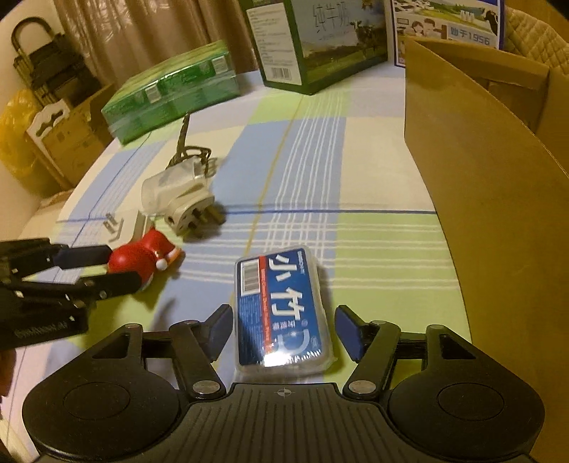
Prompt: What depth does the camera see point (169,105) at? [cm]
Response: From the viewpoint of this photo, point (169,105) is 41.3 cm away.

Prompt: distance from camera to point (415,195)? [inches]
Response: The z-distance from the camera to point (415,195) is 8.9 in.

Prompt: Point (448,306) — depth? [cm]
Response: Point (448,306) has a depth from the camera of 16.1 cm.

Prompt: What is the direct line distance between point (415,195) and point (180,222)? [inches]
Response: Point (180,222) lies at a distance from point (415,195) of about 8.6 in.

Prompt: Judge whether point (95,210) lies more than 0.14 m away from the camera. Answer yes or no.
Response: yes

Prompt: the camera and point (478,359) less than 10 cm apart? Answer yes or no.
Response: yes

